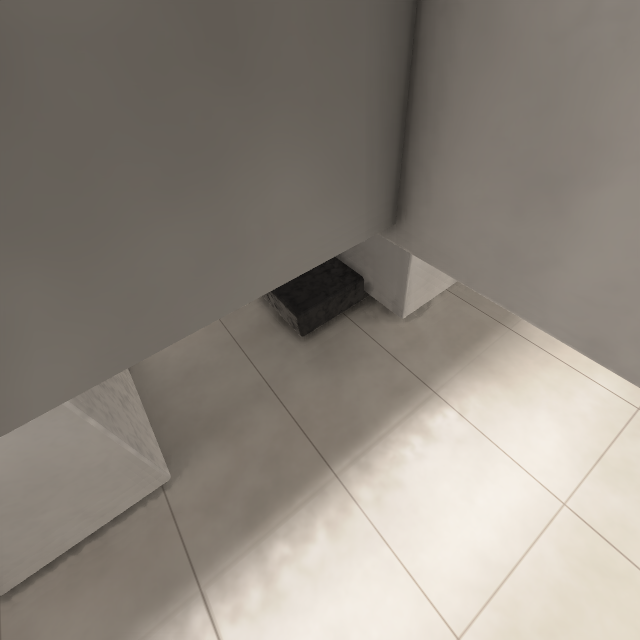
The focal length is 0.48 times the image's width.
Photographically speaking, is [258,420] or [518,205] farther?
[258,420]

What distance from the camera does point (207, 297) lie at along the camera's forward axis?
24.2 centimetres

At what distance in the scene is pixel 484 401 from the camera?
1.121m

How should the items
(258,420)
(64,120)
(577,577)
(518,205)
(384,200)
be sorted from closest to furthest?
(64,120)
(518,205)
(384,200)
(577,577)
(258,420)

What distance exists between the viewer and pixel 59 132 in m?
0.144

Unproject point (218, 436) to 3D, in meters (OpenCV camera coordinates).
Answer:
(-0.349, 0.400, 1.120)

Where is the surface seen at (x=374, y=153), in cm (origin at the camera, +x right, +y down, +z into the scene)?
(4.4, -13.3, 26.0)

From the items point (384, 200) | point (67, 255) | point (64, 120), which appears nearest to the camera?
point (64, 120)

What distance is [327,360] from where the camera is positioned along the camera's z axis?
1.291 meters

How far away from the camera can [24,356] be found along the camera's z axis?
18.9 cm

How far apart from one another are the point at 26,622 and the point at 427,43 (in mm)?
1402

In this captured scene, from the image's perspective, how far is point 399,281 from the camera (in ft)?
3.948

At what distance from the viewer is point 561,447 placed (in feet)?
3.281

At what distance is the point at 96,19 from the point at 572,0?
0.700ft

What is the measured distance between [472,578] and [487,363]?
0.677m

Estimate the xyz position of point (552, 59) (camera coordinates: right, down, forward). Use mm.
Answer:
(122, -136, 171)

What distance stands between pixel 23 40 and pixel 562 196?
10.73 inches

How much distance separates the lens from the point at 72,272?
0.179 m

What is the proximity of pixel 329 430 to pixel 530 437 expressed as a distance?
0.636 metres

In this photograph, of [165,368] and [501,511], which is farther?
[165,368]

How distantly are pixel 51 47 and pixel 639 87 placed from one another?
0.255 metres

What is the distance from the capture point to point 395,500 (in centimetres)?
94.3

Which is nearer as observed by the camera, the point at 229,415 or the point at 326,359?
the point at 229,415
